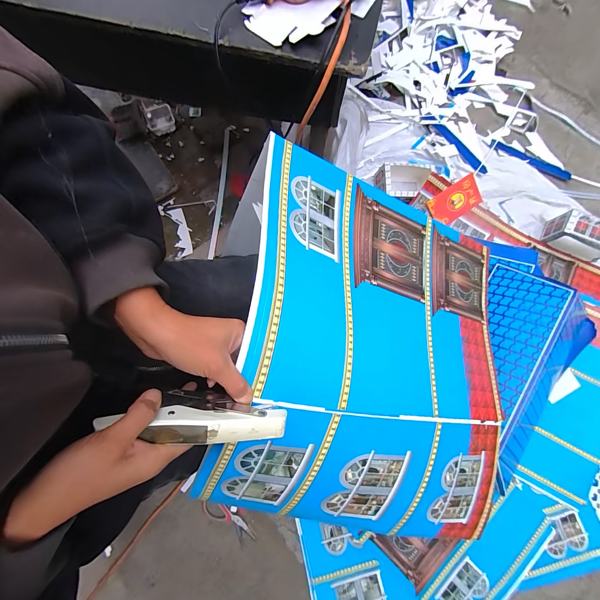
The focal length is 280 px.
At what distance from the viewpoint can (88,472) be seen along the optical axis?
0.21 m

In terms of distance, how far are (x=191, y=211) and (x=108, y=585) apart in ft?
3.13

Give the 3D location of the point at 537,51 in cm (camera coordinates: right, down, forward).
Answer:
(85.2, -89.2, 101.9)

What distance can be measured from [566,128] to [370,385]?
3.992 ft

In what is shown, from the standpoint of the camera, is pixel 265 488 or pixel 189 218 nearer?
pixel 265 488

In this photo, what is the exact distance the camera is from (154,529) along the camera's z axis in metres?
0.65

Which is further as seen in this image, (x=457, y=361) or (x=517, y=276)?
(x=517, y=276)

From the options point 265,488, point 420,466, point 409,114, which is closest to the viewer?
point 265,488

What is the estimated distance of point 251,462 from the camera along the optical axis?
32.9 centimetres

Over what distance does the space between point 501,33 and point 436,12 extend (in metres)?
0.26

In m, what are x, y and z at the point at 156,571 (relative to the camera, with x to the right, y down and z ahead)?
(-0.322, 0.608, 0.636)

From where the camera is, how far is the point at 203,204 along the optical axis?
35.67 inches

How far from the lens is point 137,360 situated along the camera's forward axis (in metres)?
0.33

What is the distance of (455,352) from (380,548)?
0.54 metres

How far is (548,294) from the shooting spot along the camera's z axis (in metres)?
0.69

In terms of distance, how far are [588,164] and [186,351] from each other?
53.35 inches

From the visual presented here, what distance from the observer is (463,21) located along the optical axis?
1.02m

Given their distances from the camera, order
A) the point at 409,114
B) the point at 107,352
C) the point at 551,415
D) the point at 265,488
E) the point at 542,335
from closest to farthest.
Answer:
1. the point at 107,352
2. the point at 265,488
3. the point at 542,335
4. the point at 551,415
5. the point at 409,114

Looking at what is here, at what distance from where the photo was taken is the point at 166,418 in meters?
0.26

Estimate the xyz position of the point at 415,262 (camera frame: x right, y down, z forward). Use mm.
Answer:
(203, -66, 498)

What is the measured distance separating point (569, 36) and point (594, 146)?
18.98 inches

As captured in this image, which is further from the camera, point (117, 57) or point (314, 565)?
point (314, 565)

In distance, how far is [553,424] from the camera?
2.393 ft
